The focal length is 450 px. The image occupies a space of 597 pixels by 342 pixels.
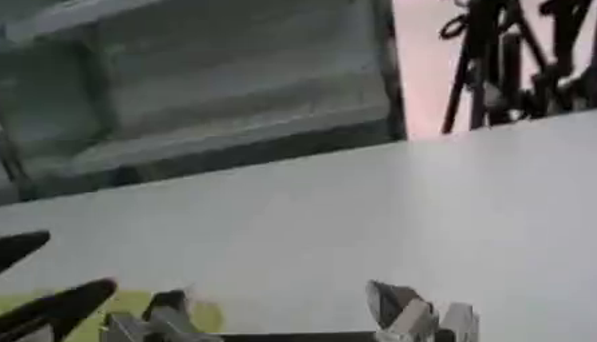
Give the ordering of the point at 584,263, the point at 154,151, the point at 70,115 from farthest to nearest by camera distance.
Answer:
the point at 70,115 → the point at 154,151 → the point at 584,263

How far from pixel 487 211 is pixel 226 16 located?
3.752 feet

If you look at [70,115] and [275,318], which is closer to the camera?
[275,318]

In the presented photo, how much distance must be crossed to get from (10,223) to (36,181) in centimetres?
54.2

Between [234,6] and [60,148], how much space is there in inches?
25.83

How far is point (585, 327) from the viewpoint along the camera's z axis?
253 millimetres

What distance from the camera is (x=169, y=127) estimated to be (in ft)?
4.23

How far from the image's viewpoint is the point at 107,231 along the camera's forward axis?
0.54m

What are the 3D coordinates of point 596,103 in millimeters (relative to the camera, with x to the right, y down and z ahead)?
(679, -152, 1055)

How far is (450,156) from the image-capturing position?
518 millimetres

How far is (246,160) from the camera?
4.809 feet

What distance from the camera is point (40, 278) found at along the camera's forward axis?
1.486 ft

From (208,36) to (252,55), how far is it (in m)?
0.15

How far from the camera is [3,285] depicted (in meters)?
0.46

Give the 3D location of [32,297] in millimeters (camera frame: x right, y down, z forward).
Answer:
(-266, 126, 419)

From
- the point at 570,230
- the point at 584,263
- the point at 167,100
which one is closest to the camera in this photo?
the point at 584,263

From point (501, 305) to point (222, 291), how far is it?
8.18 inches

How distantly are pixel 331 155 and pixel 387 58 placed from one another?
0.36 metres

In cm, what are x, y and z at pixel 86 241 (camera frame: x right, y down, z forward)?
(-25.9, 8.5, 52.2)

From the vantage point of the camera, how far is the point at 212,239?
0.45 m

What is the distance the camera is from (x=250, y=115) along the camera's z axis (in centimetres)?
119.8
